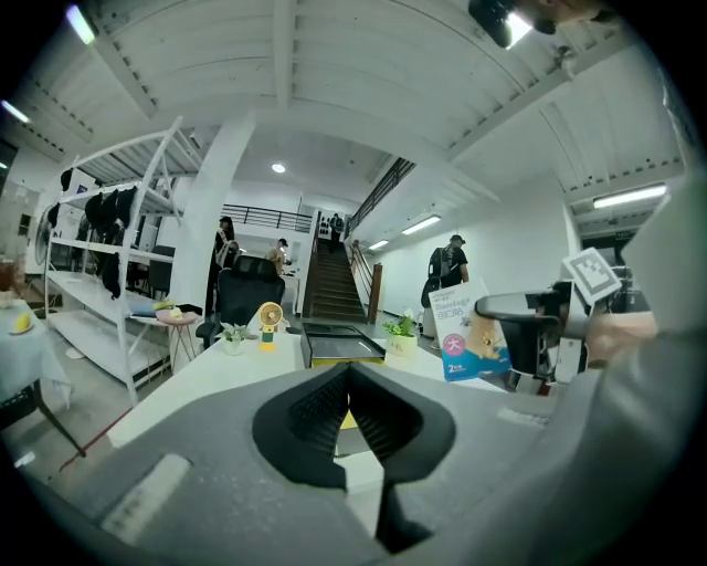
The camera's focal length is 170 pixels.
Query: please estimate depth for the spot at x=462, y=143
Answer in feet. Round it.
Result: ~5 feet.
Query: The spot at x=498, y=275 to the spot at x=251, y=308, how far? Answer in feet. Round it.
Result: ~10 feet.
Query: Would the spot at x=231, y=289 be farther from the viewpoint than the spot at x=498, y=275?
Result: No.
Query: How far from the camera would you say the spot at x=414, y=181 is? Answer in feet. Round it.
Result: ~8 feet.
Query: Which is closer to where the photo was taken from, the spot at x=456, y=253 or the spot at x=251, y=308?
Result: The spot at x=251, y=308.
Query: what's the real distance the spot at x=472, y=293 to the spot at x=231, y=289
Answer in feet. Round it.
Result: ~4 feet.
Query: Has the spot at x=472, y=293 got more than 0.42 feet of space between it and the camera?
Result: Yes.
